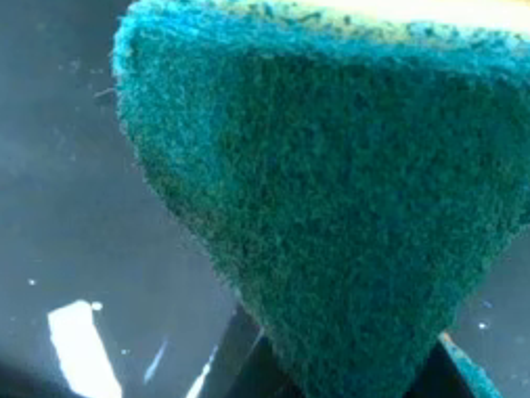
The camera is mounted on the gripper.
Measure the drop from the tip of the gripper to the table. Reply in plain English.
I'd estimate 200 mm.
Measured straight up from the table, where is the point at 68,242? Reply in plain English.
It's 0 mm up.
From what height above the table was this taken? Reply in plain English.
The camera is at 293 mm.
